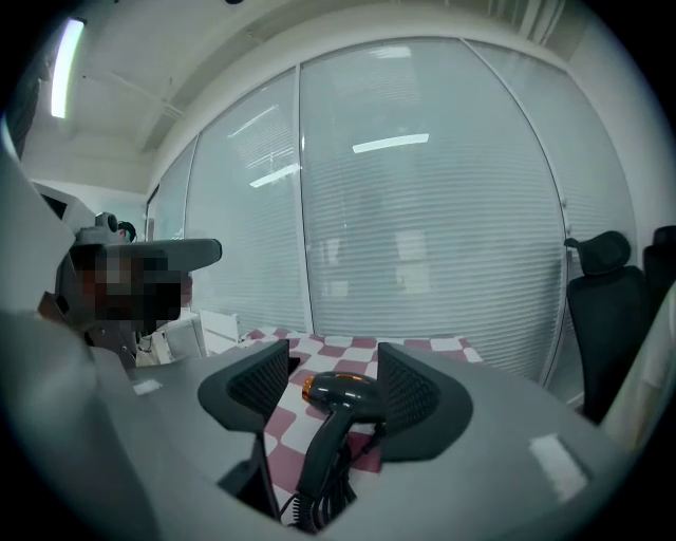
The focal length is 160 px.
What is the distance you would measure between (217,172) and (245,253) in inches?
24.41

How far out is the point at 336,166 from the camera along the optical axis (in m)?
0.531

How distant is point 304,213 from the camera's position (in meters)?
0.581

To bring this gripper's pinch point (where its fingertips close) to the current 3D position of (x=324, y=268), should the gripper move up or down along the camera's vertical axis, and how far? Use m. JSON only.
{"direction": "up", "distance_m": 0.050}

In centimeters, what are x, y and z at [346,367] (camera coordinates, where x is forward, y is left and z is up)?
(36.5, -2.7, -24.9)

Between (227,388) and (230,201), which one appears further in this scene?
(230,201)

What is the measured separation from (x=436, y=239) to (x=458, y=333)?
0.310 meters

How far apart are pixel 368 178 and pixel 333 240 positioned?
246mm

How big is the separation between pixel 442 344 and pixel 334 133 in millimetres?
828

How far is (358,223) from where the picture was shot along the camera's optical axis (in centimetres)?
51.7

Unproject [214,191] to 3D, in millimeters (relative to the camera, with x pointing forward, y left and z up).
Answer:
(780, 733, 462)

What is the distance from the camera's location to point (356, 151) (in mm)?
503

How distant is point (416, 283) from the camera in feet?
1.521

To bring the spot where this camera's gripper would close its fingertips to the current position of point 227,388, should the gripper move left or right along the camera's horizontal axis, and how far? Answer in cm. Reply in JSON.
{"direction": "left", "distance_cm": 3.0}

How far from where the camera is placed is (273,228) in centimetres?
63.4

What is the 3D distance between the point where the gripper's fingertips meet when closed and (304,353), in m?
0.407

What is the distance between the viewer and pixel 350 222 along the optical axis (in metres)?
0.526

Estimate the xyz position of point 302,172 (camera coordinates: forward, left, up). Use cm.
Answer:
(57.7, 13.3, 38.0)

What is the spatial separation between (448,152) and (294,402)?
2.632 ft

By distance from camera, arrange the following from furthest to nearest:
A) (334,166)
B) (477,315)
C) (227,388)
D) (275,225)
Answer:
(275,225), (334,166), (477,315), (227,388)

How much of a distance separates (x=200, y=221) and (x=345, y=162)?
3.224 ft

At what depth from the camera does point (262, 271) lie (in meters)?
0.663

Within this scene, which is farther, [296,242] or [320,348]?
[296,242]

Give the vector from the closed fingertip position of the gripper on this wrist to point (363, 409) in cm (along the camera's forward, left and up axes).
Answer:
(7.4, -4.6, -14.6)

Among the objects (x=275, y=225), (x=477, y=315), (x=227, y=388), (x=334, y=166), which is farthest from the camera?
(x=275, y=225)

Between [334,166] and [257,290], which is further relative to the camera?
[257,290]

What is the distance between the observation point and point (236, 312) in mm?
744
